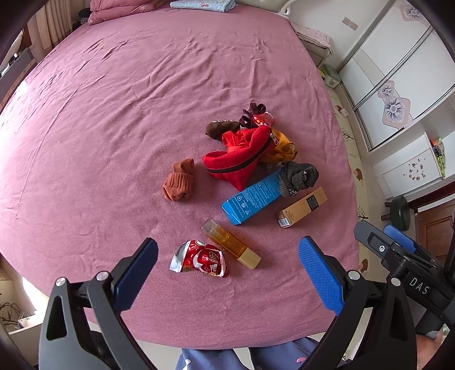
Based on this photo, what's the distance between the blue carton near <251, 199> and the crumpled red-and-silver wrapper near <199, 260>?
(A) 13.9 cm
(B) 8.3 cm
A
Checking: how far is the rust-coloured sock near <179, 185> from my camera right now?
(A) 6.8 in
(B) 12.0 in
B
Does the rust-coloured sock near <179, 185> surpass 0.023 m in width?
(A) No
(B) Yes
B
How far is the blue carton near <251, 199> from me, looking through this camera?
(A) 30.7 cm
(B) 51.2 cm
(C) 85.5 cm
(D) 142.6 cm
A
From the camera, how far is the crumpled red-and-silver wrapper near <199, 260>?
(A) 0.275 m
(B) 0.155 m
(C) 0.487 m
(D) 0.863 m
A
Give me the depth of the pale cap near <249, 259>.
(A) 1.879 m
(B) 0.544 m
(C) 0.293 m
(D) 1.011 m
C
